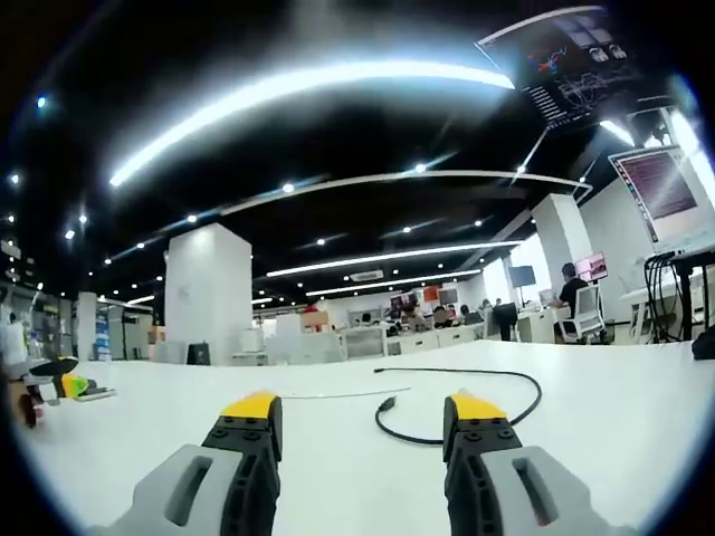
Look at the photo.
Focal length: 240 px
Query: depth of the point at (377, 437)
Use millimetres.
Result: It's roughly 259 mm from the lens.
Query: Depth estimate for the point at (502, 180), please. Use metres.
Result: It's roughly 3.185 m from the lens.
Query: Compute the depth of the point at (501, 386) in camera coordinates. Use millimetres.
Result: Depth: 341 mm.
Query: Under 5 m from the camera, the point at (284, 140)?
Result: Yep
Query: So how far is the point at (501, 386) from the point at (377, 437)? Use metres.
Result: They're about 0.245 m apart.
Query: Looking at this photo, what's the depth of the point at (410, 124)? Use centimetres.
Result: Roughly 218.2 cm from the viewpoint.
